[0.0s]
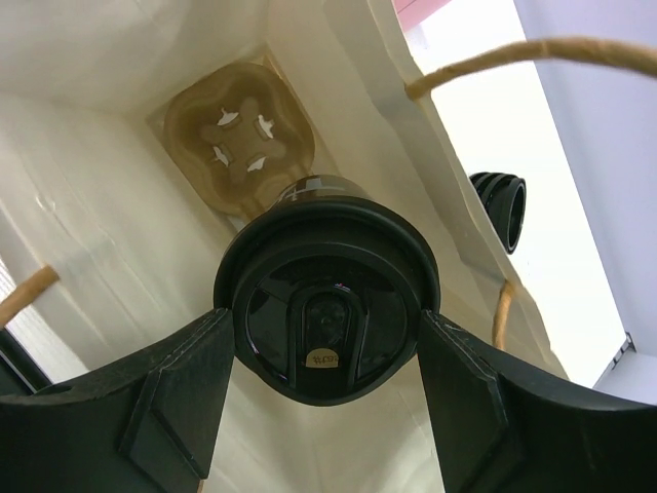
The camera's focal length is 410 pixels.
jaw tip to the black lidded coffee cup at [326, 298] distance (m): 0.009
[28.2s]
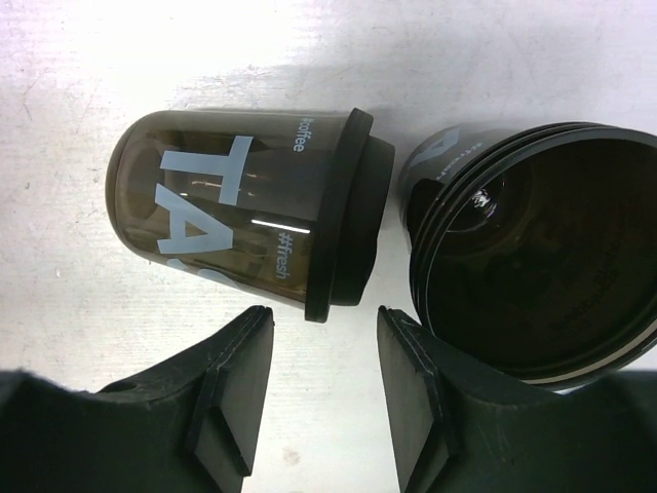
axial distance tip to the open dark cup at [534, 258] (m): 0.027
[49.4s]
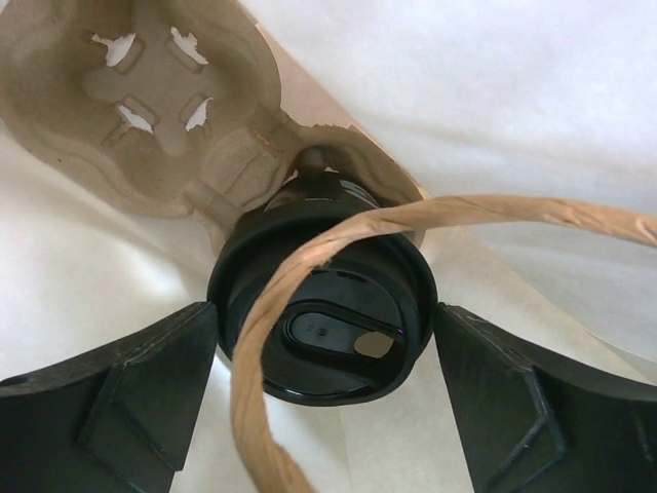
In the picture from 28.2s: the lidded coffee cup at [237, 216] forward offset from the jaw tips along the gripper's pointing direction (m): 0.008
